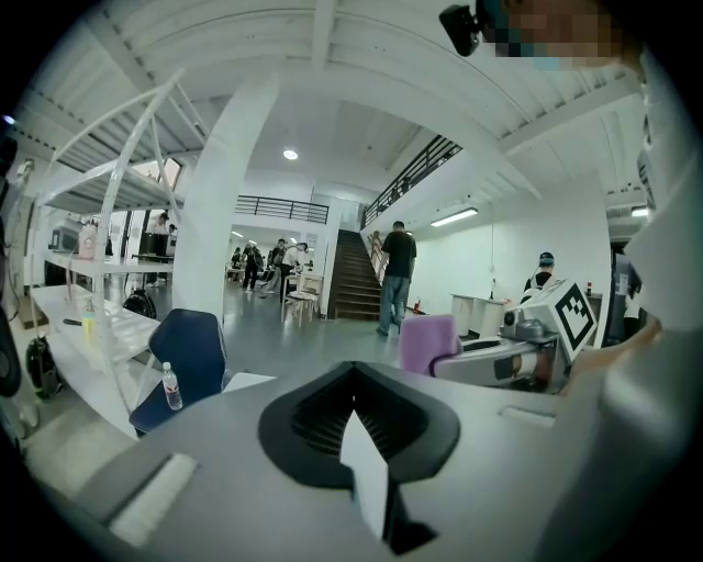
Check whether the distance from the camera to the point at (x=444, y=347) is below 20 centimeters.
yes
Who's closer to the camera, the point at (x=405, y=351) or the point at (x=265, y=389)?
the point at (x=265, y=389)
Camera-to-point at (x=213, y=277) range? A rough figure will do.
81 centimeters
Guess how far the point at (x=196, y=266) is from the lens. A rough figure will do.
70 centimeters
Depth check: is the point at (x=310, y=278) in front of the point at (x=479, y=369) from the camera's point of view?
no
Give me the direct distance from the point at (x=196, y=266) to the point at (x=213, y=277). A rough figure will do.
13 centimeters
